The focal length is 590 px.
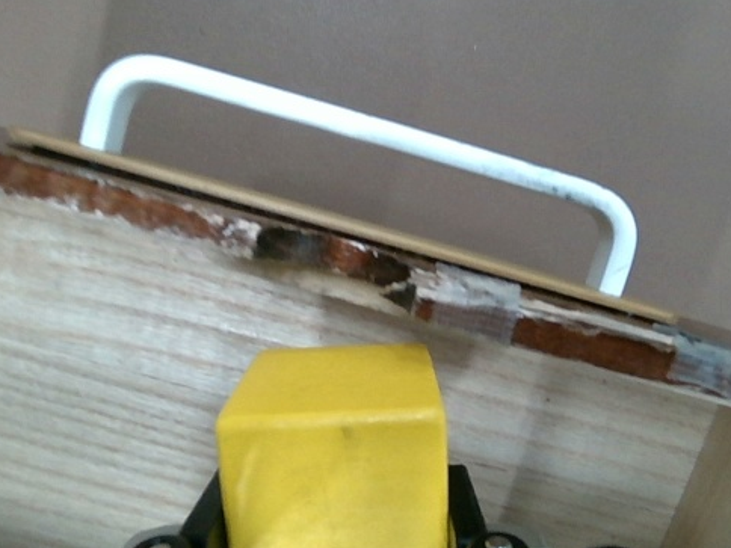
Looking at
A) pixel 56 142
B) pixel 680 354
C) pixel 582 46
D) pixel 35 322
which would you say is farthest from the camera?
pixel 582 46

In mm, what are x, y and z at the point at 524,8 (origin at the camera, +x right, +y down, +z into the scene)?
(82, -137, 298)

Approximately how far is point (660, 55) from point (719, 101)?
42 mm

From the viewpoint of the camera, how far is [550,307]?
14.2cm

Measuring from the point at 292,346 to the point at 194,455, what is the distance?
0.056 metres

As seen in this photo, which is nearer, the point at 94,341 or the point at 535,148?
the point at 94,341

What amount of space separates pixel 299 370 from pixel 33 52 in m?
0.263

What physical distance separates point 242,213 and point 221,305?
69 millimetres

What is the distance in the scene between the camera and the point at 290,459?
122 mm

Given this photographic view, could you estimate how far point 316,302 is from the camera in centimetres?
20.7

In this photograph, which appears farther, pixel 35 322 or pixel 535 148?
pixel 535 148

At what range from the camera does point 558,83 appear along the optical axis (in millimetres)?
306

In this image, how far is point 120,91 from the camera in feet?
0.546

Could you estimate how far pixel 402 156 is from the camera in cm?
31.5

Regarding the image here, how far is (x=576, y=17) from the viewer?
0.979ft

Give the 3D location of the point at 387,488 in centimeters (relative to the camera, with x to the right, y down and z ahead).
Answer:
(0.5, 4.5, 12.3)

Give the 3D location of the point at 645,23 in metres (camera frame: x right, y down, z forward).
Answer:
(0.146, -0.130, 0.298)

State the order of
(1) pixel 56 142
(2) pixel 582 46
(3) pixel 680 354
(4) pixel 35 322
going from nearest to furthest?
(3) pixel 680 354
(1) pixel 56 142
(4) pixel 35 322
(2) pixel 582 46

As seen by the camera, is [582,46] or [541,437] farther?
[582,46]

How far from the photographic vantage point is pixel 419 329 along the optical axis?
0.208 m

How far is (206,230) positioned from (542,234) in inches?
9.13

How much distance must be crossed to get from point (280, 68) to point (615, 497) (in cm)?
25.4

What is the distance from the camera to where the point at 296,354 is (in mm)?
158
